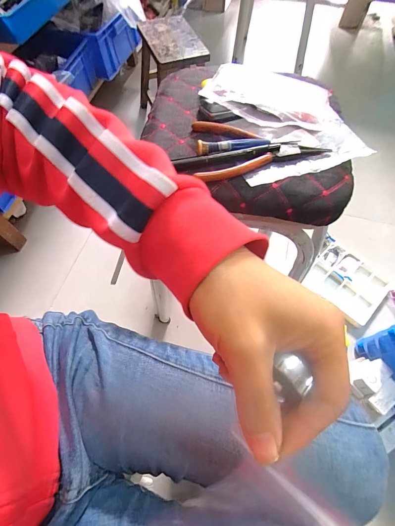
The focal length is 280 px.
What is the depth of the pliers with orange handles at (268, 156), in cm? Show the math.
Edges: (192, 124), (326, 150)
Physical size ≈ 16.3 cm
Apparent size = sqrt((326 - 192)^2 + (150 - 124)^2) = 136 px
Distance = focal length * physical size / apparent size = 280 * 16.3 / 136 = 33.6 cm
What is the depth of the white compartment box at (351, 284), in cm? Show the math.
Edges: (315, 259), (377, 309)
Physical size ≈ 21.5 cm
Apparent size = sqrt((377 - 315)^2 + (309 - 259)^2) = 80 px
Distance = focal length * physical size / apparent size = 280 * 21.5 / 80 = 75.2 cm
